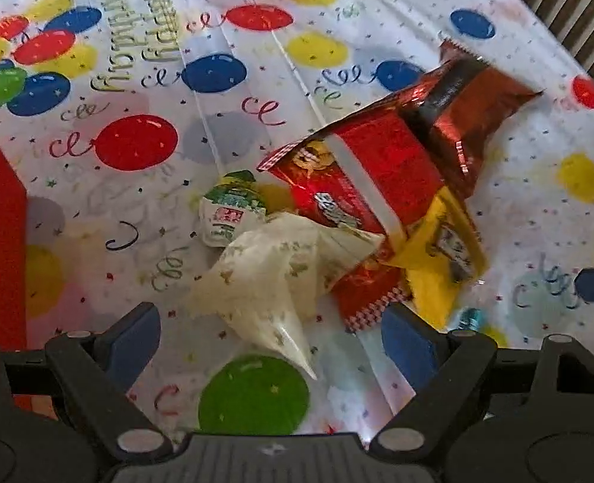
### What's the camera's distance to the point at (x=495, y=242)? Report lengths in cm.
Somewhere near 25.6 centimetres.

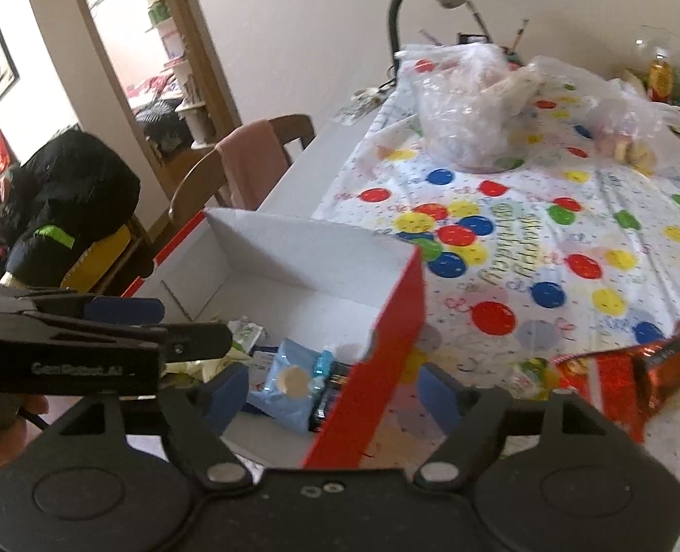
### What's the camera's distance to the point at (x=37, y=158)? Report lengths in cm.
Somewhere near 131.5 centimetres.

